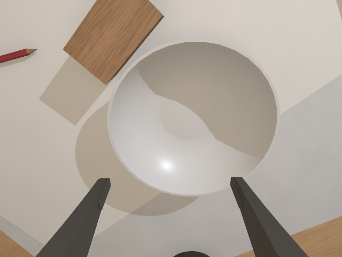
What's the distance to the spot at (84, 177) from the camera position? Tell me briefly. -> Around 14.2 in.
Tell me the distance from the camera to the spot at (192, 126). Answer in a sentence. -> Its depth is about 12.5 in.
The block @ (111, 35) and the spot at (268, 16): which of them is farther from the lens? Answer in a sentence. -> The spot at (268, 16) is farther.
